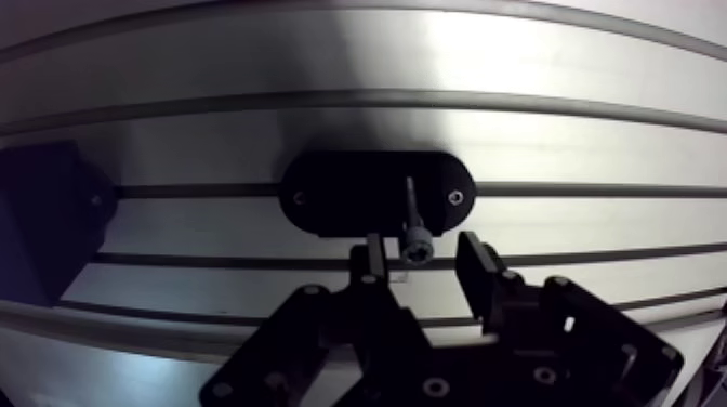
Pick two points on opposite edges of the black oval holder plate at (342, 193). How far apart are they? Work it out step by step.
Actual size ≈ 10.3 cm
Edges: (278, 194), (475, 194)
Apparent size = 475 − 278 = 197 px
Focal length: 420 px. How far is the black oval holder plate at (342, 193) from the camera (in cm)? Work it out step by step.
Depth = focal length × actual size / apparent size = 420 × 10.3 / 197 = 22.0 cm
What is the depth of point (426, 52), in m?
0.189
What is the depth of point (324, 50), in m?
0.190
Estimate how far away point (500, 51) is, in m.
0.187
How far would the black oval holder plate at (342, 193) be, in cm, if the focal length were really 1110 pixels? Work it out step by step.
Depth = focal length × actual size / apparent size = 1110 × 10.3 / 197 = 58.0 cm
